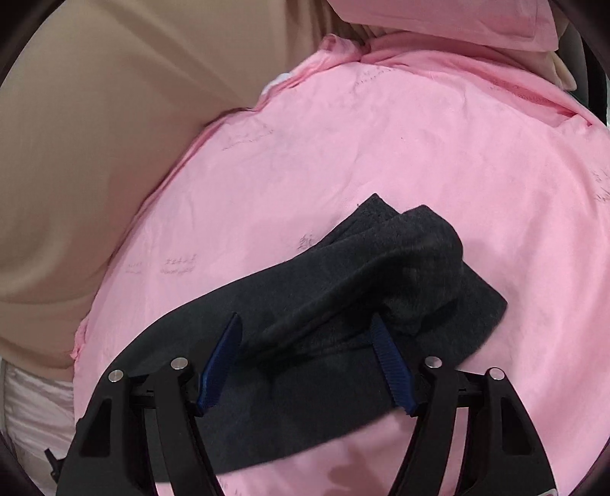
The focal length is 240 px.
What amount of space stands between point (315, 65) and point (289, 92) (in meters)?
0.064

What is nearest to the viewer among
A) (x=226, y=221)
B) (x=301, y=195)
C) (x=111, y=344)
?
(x=301, y=195)

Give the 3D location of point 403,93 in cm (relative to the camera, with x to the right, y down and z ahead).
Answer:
(9.4, -15.5, 17.1)

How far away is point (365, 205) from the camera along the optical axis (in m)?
0.144

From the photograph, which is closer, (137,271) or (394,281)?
(394,281)

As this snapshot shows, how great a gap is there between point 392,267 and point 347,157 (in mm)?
119

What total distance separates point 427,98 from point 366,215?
0.438 ft

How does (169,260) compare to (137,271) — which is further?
(137,271)

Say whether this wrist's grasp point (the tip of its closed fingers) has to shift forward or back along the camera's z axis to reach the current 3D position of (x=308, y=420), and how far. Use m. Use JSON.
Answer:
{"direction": "back", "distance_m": 0.026}

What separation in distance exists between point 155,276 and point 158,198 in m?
0.211

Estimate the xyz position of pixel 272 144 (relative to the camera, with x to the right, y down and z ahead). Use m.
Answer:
(-0.039, -0.136, 0.263)

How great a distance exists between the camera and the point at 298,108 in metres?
0.269

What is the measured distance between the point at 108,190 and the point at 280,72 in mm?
383

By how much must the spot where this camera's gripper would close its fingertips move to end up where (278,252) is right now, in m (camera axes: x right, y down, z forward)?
(-0.020, -0.039, 0.044)

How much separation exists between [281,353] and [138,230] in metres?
0.478

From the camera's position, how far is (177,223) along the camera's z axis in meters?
0.318

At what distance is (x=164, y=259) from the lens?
299 millimetres

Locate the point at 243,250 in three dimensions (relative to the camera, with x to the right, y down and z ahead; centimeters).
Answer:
(-5.3, -0.5, 19.9)

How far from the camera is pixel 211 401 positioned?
6.6 centimetres

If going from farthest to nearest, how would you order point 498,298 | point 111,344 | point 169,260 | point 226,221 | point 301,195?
point 111,344 → point 169,260 → point 226,221 → point 301,195 → point 498,298

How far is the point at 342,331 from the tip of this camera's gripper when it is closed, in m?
0.024

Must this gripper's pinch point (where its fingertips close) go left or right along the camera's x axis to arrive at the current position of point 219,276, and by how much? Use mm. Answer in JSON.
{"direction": "left", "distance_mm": 77}

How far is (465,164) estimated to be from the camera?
11.5 cm

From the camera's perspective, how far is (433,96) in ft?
0.484

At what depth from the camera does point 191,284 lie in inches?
8.95

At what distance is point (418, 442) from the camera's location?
41 mm
